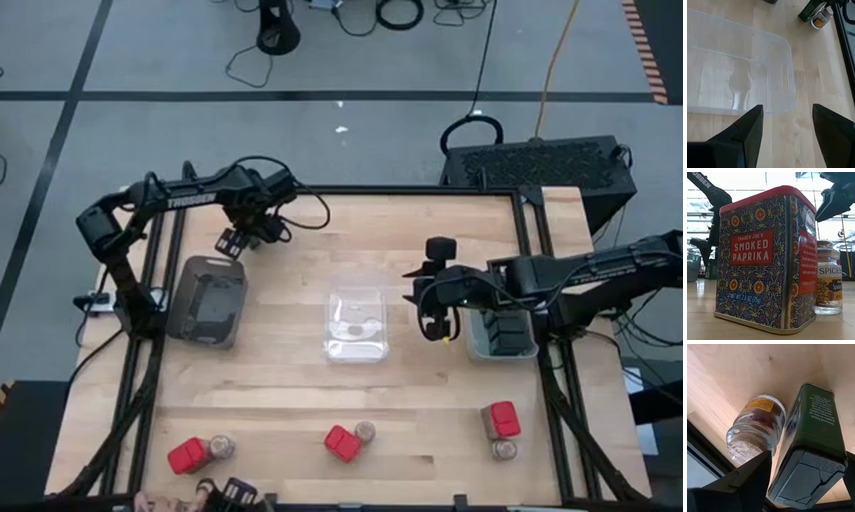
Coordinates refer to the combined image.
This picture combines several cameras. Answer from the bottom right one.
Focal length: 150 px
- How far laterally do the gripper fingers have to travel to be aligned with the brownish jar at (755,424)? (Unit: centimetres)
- The side-to-side move that centers the gripper on the brownish jar at (755,424) is 3.8 cm to the left.
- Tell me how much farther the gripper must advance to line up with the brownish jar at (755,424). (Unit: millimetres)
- Along where the gripper points, the separation between its tips and the brownish jar at (755,424) is 8 mm.
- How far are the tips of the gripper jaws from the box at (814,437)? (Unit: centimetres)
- The gap between the jaw tips and the box at (814,437) is about 3.7 cm.
